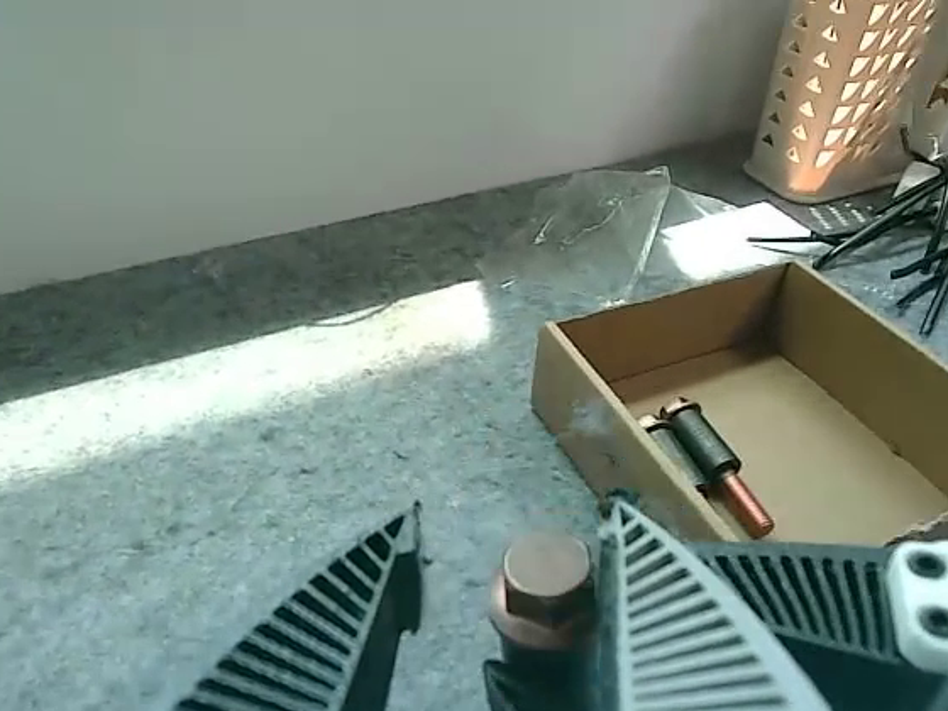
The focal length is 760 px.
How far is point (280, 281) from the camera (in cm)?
45.6
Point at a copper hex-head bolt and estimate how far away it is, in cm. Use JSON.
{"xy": [718, 461], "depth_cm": 33.1}
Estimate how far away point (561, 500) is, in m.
0.334
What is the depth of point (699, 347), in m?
0.406
